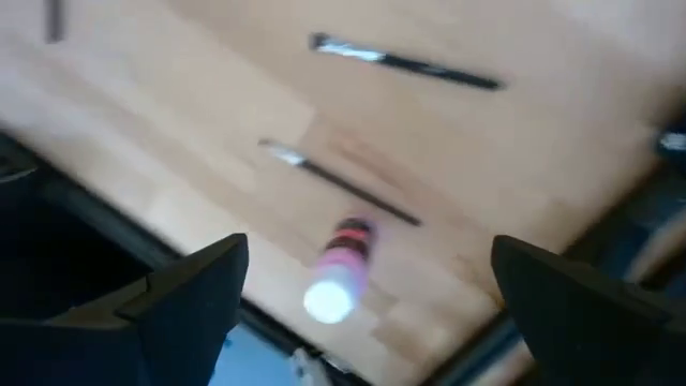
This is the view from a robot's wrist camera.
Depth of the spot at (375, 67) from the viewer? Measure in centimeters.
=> Approx. 24.5 centimeters.
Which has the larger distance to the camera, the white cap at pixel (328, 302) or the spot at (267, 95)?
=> The spot at (267, 95).
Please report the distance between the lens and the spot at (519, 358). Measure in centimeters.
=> Approx. 28.7 centimeters.
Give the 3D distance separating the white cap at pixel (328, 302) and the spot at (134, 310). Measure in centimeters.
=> Approx. 14.1 centimeters.
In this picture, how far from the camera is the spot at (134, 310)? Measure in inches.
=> Approx. 2.4 inches.
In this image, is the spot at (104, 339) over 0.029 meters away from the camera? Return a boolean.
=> True
